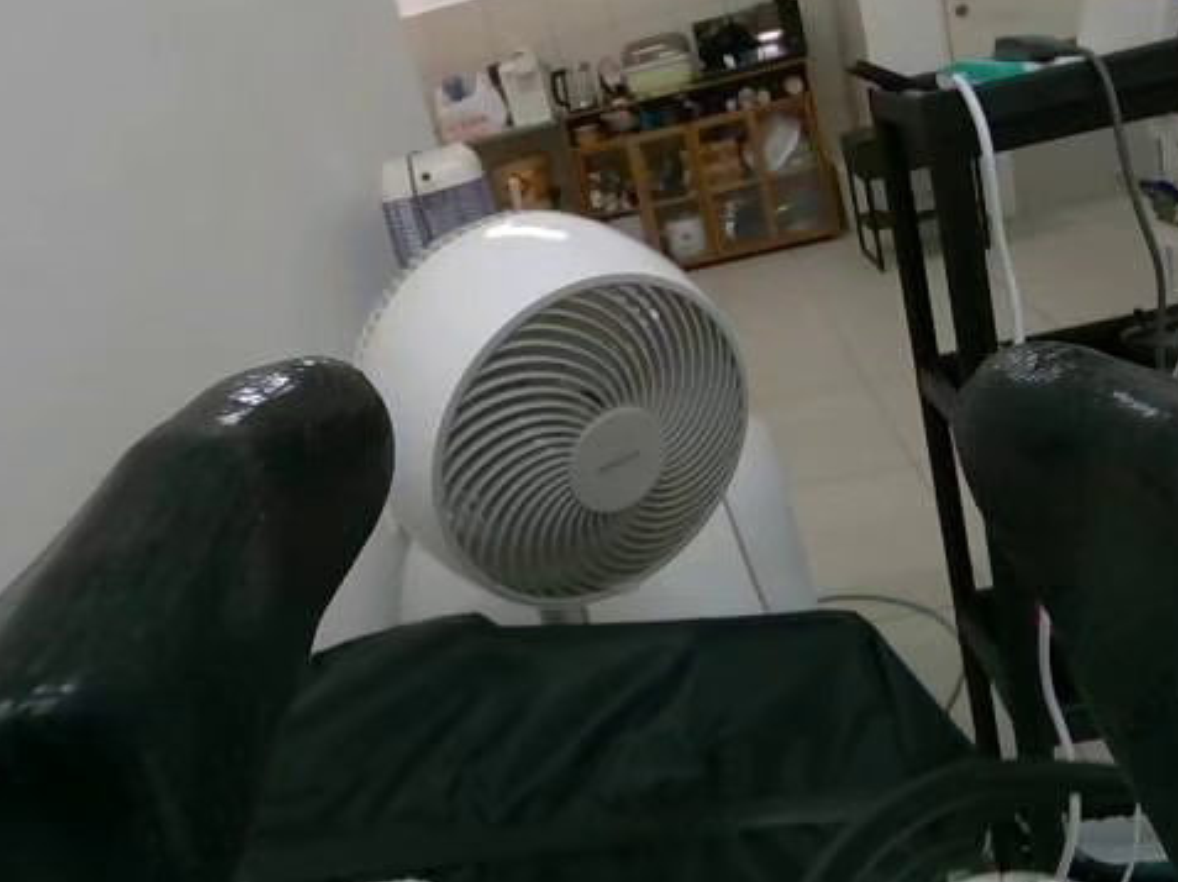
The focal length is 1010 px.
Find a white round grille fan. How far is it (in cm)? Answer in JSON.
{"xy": [561, 381], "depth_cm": 64.5}
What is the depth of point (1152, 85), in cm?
81.8
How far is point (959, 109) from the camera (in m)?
0.82
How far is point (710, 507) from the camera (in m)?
0.74
